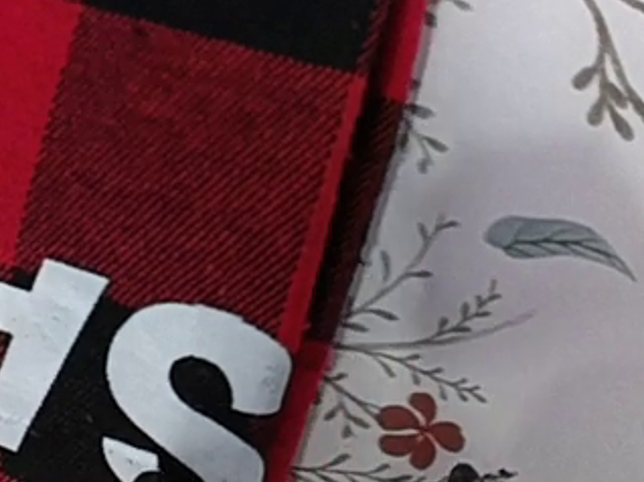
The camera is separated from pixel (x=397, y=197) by eleven centimetres.
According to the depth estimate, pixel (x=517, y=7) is ten centimetres from the camera.
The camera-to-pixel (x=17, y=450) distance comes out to twelve centimetres.
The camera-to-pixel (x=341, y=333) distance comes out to twelve centimetres.
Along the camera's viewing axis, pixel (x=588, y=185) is ten centimetres out.
